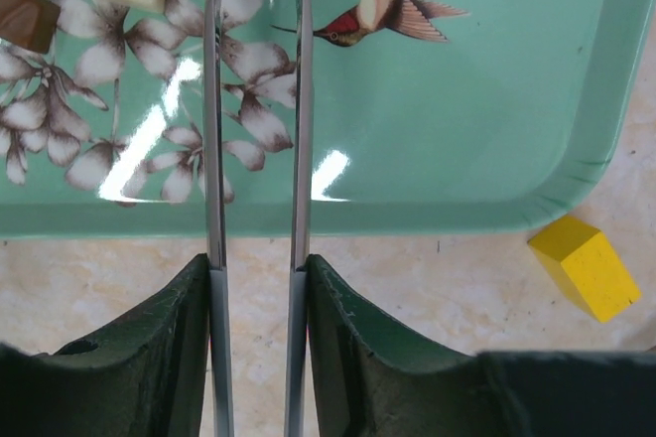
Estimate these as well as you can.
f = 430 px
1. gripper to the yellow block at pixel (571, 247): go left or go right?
Right
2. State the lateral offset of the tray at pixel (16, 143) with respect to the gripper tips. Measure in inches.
Left 4.2 inches
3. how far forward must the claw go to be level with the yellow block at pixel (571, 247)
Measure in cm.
3.7 centimetres
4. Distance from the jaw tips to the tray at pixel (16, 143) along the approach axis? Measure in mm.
59 millimetres
